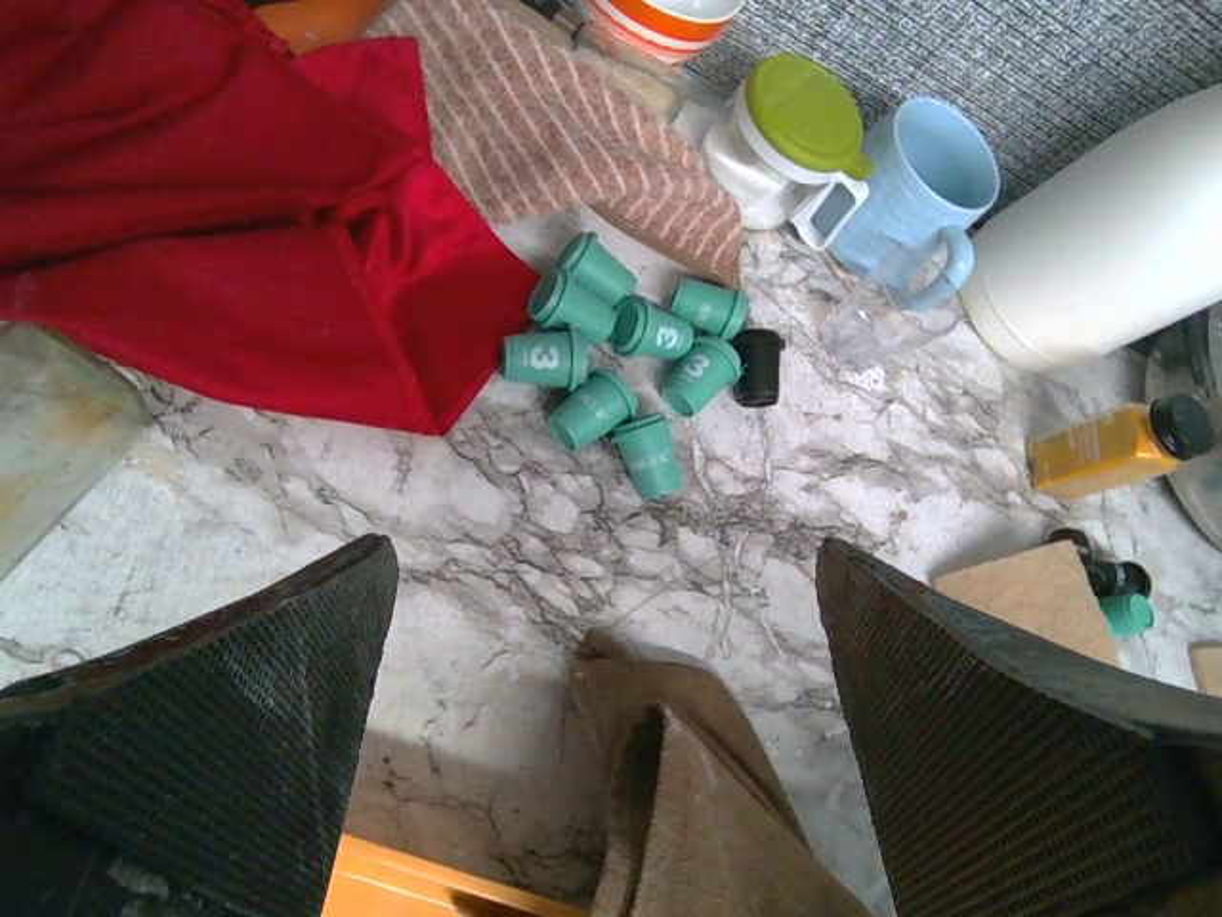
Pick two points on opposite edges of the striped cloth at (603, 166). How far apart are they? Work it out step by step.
True span ≈ 21.6 cm
Endpoints: (424, 67), (741, 243)
Span in pixels = √((741 - 424)² + (243 - 67)²) = 363 px
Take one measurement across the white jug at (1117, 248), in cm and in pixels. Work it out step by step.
True span ≈ 13.0 cm
Endpoints: (1075, 164), (1158, 329)
Span in pixels = √((1158 - 1075)² + (329 - 164)²) = 185 px
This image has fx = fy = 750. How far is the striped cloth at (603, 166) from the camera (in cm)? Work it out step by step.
Depth = focal length × true span / span in pixels = 750 × 21.6 / 363 = 44.6 cm
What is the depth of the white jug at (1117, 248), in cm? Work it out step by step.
Depth = focal length × true span / span in pixels = 750 × 13.0 / 185 = 52.7 cm
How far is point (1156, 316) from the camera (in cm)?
51.2
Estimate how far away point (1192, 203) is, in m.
0.446
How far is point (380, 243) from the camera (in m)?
0.392
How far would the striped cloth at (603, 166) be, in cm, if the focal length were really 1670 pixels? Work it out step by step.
Depth = focal length × true span / span in pixels = 1670 × 21.6 / 363 = 99.4 cm
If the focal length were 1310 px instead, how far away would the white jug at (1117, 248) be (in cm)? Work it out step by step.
Depth = focal length × true span / span in pixels = 1310 × 13.0 / 185 = 92.1 cm
